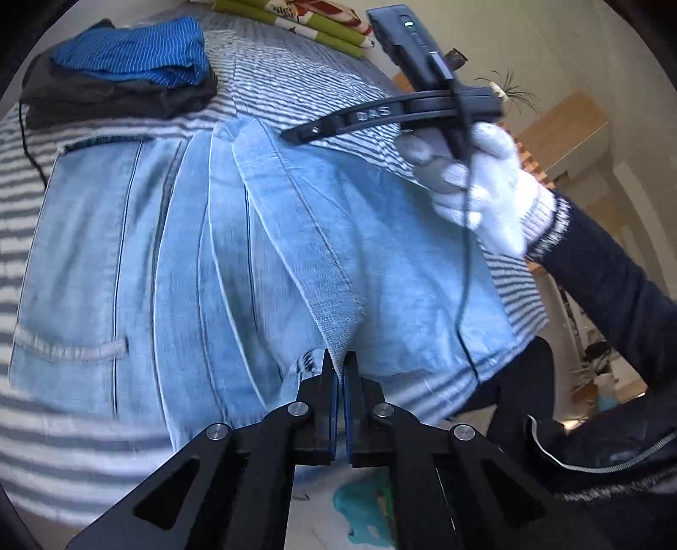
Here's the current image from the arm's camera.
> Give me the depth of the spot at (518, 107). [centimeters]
191.5 centimeters.
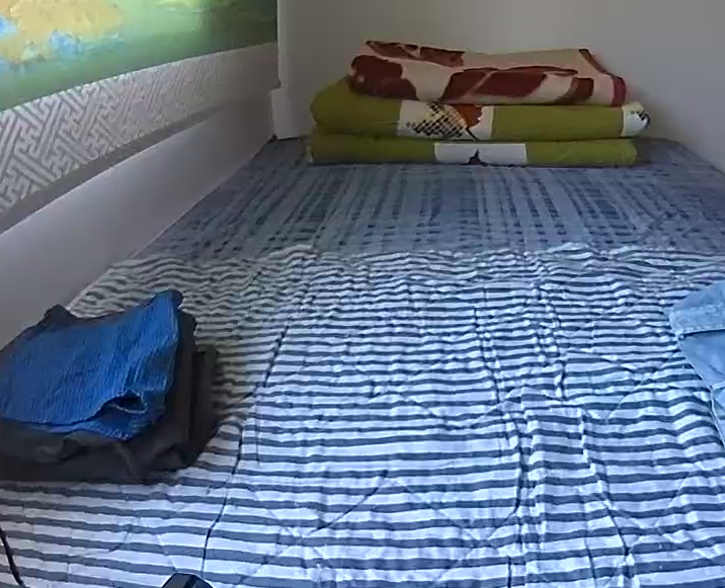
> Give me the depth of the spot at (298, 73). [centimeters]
195.7 centimeters.
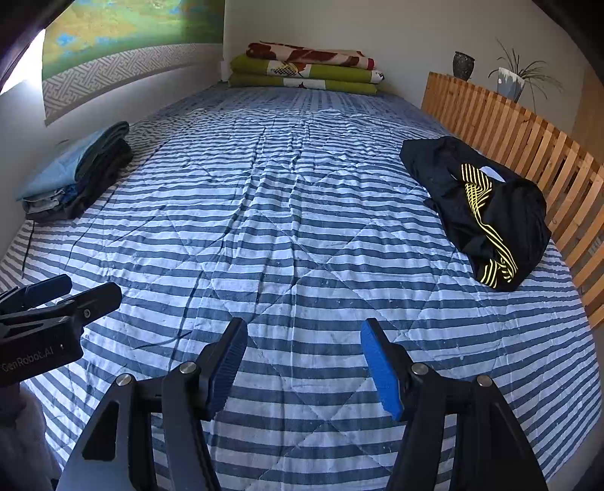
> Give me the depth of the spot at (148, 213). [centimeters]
27.0 centimeters.
